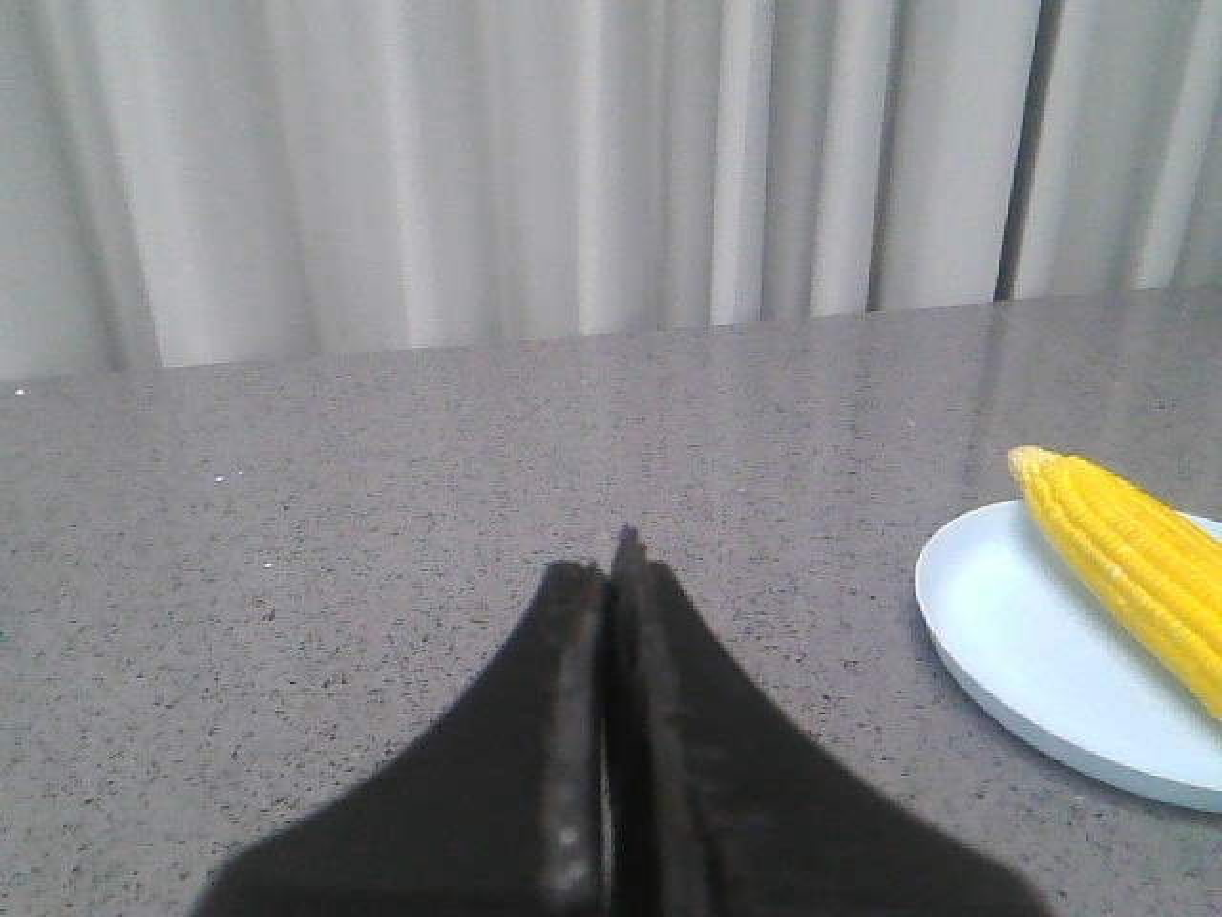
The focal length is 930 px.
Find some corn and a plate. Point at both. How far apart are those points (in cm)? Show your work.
Corn: at (1142, 558), depth ≈ 37.5 cm
Plate: at (1024, 635), depth ≈ 39.4 cm
Difference in the image plane ≈ 5.2 cm
Depth difference = 39.4 − 37.5 = 1.9 cm
Straight-line distance = √(difference in the image plane² + depth difference²) = √(5.2² + 1.9²) = 5.5 cm
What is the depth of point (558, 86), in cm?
66.5
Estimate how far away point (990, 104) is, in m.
0.719
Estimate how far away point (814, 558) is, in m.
0.453
